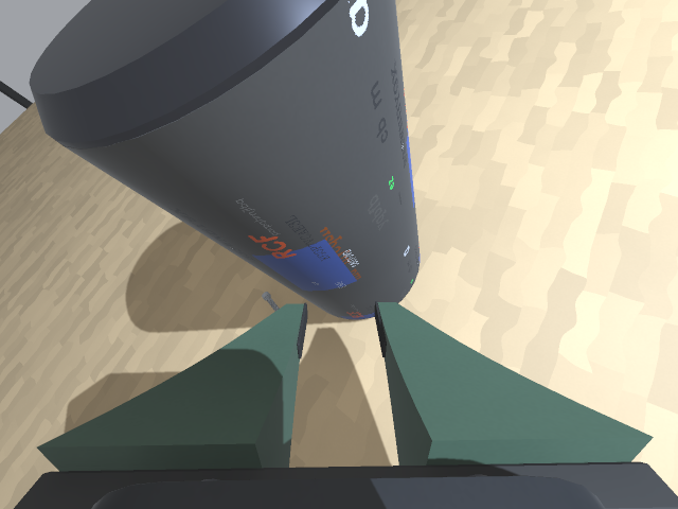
[INFO] camera distance the bolt at 270,300 minus the can at 252,132: 12 centimetres
[INFO] pixel 525,338 z distance from camera: 11 centimetres
[INFO] pixel 122,351 z distance from camera: 17 centimetres
